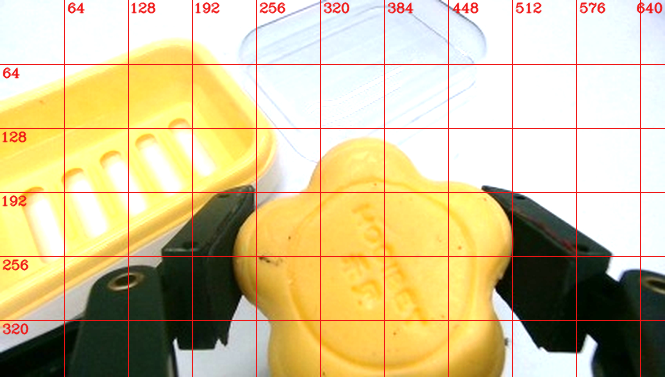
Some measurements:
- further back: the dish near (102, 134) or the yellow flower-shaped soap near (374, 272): dish
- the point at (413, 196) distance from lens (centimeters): 7.0
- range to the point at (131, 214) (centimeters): 15.2
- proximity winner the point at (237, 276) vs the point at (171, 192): point at (237, 276)
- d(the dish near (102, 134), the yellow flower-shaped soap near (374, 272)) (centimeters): 16.3
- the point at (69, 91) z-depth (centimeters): 15.1
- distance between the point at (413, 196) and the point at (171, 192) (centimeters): 12.7
